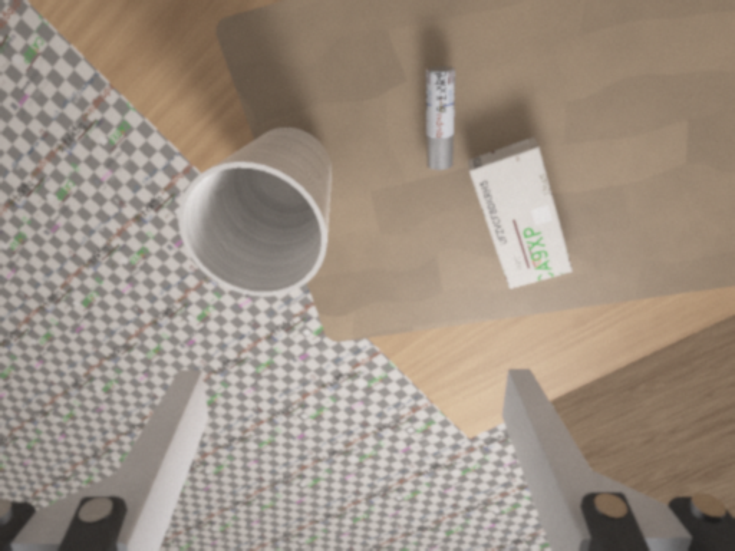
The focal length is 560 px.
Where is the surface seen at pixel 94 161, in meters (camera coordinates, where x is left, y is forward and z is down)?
(0.643, 1.318, -0.268)

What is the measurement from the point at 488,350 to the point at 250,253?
230 millimetres

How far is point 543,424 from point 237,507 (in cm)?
208.7

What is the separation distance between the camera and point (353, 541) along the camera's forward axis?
6.614 ft

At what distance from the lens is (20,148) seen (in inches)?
51.94

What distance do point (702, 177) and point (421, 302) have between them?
0.223 meters

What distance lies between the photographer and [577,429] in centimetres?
77.4

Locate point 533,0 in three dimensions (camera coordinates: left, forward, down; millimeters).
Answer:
(-101, 342, -168)

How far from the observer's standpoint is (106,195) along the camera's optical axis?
1364 mm

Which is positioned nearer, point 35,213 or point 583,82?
point 583,82

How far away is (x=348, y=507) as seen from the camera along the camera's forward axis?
191.4 cm

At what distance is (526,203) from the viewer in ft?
1.281

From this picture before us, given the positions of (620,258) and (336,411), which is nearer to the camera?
(620,258)

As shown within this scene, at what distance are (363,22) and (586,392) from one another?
0.645 metres

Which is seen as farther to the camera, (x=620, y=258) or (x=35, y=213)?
(x=35, y=213)

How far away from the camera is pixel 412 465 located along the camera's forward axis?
177.0 cm

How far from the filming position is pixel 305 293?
1459 millimetres
